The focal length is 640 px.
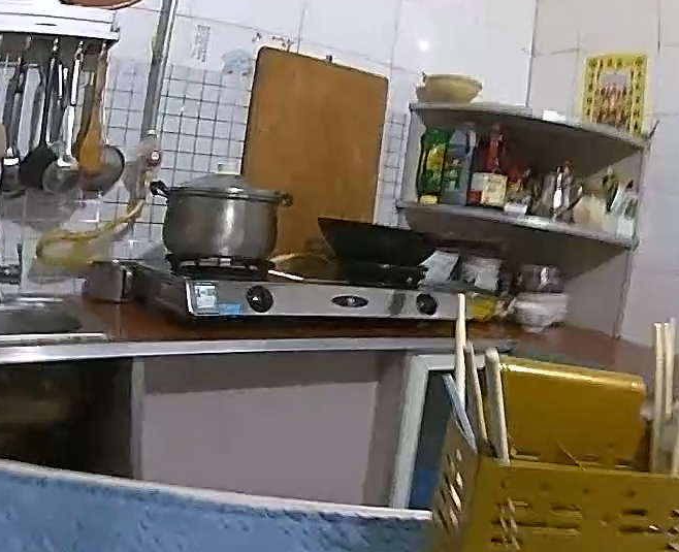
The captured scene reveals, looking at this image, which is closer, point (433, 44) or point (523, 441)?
point (523, 441)

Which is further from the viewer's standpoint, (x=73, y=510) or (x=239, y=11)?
(x=239, y=11)

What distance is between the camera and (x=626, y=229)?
183.2 centimetres

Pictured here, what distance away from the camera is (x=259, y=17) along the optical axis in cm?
166.1

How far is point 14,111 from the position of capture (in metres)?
1.309

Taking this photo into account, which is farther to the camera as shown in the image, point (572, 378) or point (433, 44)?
point (433, 44)

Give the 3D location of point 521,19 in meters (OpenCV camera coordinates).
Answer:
(0.650, -0.995, 2.203)

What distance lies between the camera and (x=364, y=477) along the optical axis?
4.637ft

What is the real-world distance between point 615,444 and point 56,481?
16.80 inches

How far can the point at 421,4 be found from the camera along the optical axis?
195.0 cm

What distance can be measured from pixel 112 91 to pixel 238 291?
2.229ft

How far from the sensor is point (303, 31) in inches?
68.56

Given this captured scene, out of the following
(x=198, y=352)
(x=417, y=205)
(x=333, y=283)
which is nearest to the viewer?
(x=198, y=352)

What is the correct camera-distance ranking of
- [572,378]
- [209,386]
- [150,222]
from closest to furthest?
[572,378], [209,386], [150,222]

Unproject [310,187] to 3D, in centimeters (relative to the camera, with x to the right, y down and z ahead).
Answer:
(-8.3, -25.2, 178.8)

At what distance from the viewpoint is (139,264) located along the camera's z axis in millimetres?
1391

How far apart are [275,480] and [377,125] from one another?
110.2 cm

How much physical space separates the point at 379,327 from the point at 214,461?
1.463ft

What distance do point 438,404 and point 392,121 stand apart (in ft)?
3.095

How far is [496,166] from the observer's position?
1865 millimetres

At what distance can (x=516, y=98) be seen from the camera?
2.235 metres

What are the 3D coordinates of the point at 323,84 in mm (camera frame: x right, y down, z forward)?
(-50, -555, 1777)

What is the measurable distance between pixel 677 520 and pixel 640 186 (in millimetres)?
1776
